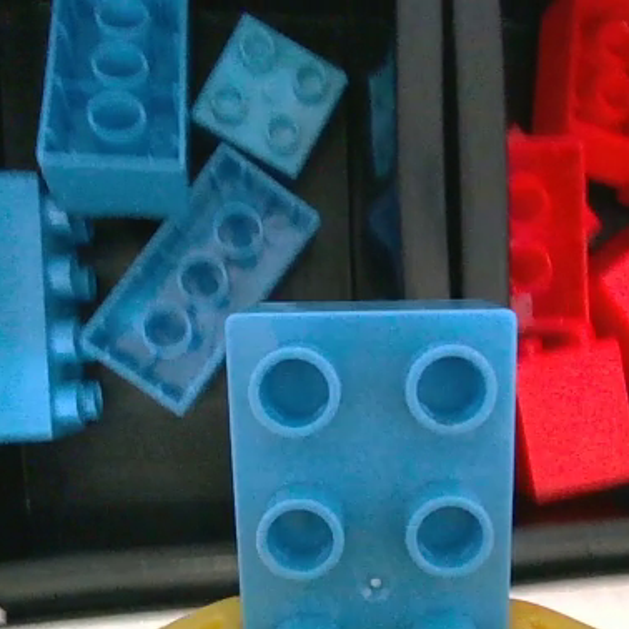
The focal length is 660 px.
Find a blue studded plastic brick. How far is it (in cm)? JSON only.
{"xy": [373, 410], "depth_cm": 7.0}
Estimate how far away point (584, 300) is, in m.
0.168
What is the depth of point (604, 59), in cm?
18.1
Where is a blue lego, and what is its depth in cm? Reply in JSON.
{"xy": [25, 283], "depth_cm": 15.7}
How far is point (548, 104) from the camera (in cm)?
18.6
